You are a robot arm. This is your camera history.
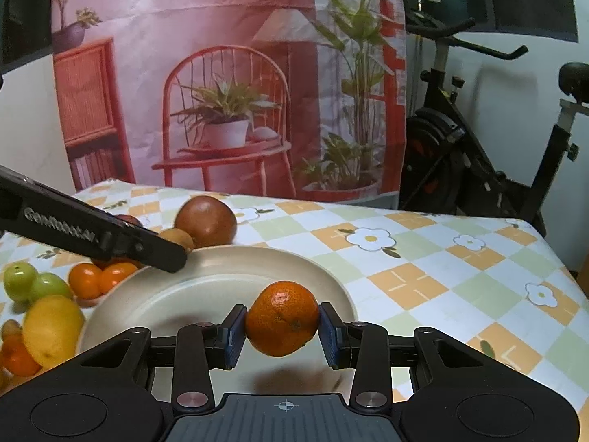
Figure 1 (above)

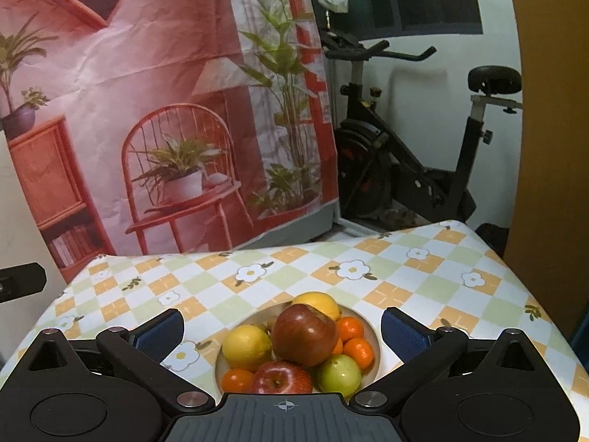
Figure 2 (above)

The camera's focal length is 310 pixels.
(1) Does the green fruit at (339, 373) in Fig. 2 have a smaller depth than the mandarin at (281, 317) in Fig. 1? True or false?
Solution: False
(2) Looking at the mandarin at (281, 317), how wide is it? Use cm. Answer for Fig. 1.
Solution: 3.1 cm
